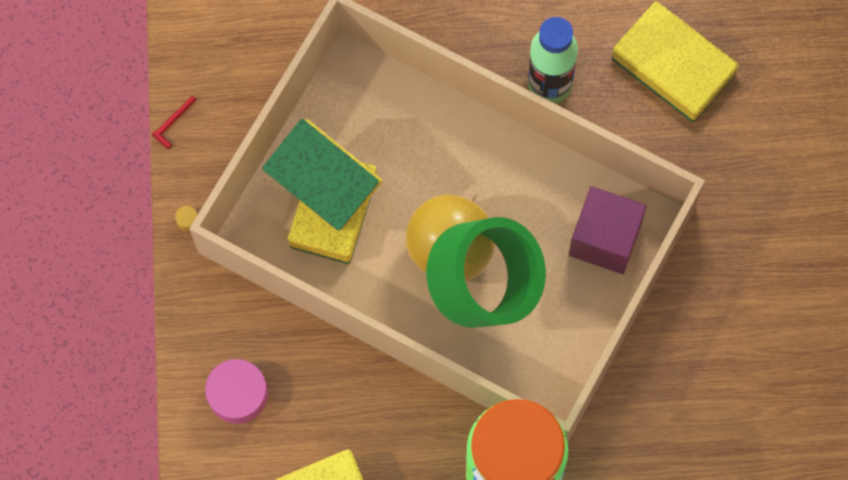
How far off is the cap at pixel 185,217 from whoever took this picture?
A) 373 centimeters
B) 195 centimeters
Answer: B) 195 centimeters
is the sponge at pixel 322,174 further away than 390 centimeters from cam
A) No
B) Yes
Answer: A) No
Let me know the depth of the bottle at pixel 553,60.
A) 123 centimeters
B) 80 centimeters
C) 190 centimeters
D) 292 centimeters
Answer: C) 190 centimeters
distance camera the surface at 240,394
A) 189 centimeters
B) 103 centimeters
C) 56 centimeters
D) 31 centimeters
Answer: A) 189 centimeters
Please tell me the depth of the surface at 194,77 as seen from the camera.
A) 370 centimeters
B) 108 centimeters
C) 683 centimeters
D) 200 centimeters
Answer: D) 200 centimeters
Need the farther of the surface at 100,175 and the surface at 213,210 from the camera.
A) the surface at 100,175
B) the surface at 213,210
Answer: A) the surface at 100,175
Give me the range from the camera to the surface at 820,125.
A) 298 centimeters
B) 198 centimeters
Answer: B) 198 centimeters
